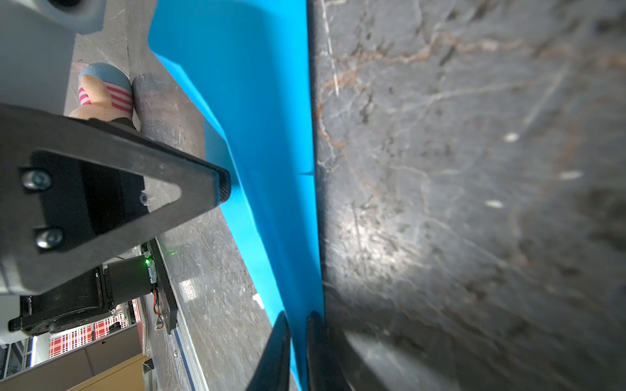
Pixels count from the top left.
For pointing at the striped plush toy at [101, 94], the required shift in the wrist image is up.
The lateral shift required before the jaws line up with the striped plush toy at [101, 94] is 11.9 in left.
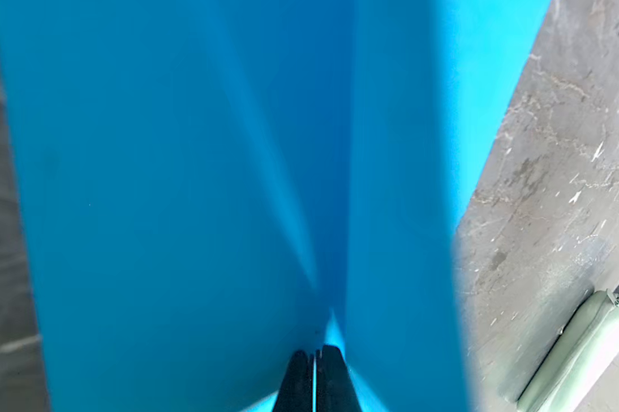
The lateral shift required before the jaws line up with the pale green pouch is 10.9 in right.
